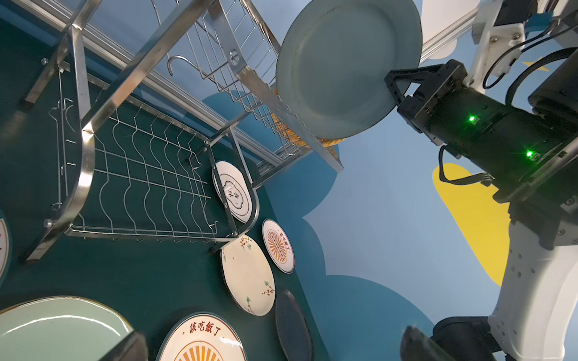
What distance is the navy plate @ (293, 331) from the camera at, in inches? -> 24.9
Checking: how far is the whole round grey-green plate @ (344, 58) from my camera right now, in inches? -> 14.8
Give the depth of the spot at (555, 160) relative to the camera. (in inches) -> 9.0
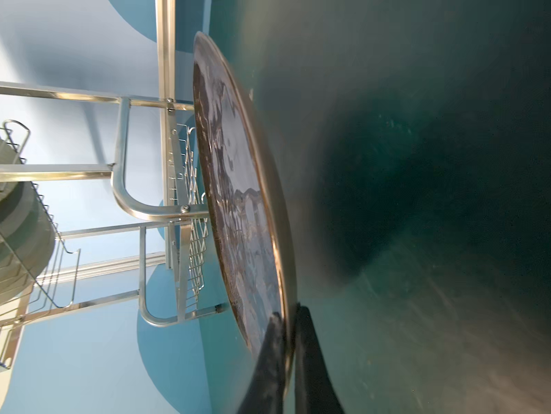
What distance is the spot at (502, 69) from the camera at, in inches? -> 2.9
Checking: how far is the dark navy plate @ (234, 201) from my camera right now, in inches? -> 5.9
Give the depth of the spot at (30, 169) relative to the camera. (in inches) -> 9.4
